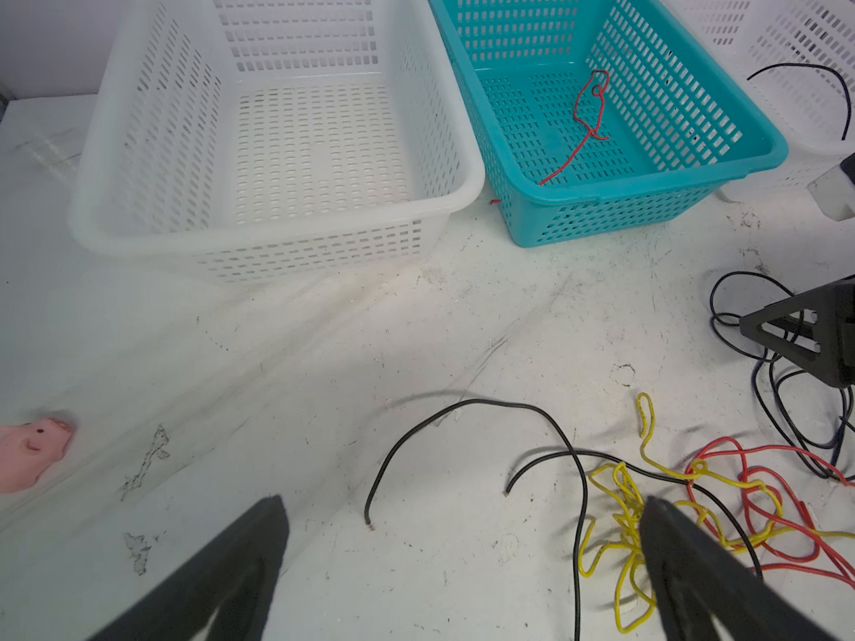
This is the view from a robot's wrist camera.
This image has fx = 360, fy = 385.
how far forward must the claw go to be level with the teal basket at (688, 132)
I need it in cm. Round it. 36 centimetres
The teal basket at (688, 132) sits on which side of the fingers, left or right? right
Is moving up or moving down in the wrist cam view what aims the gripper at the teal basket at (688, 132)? up
